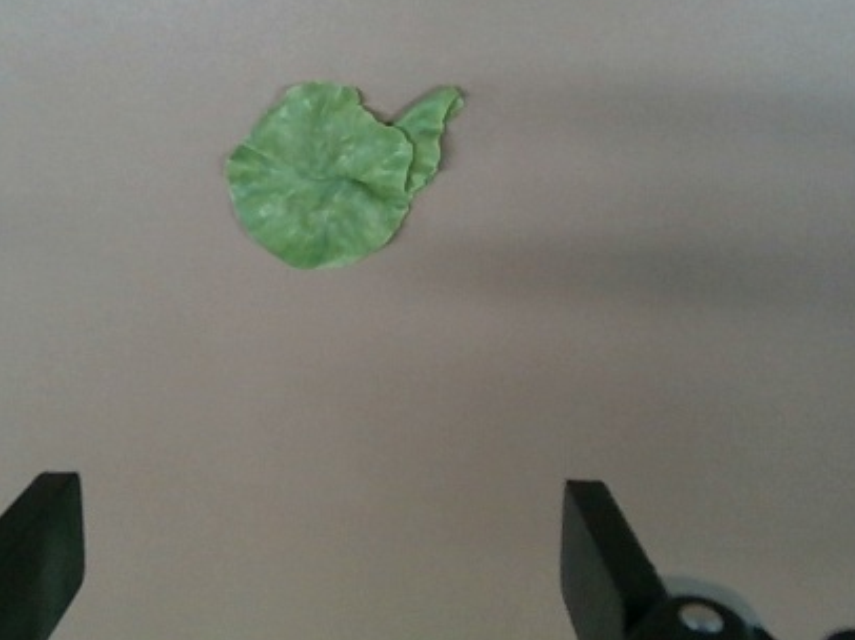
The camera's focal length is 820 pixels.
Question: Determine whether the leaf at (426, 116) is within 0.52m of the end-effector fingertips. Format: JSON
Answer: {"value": true}

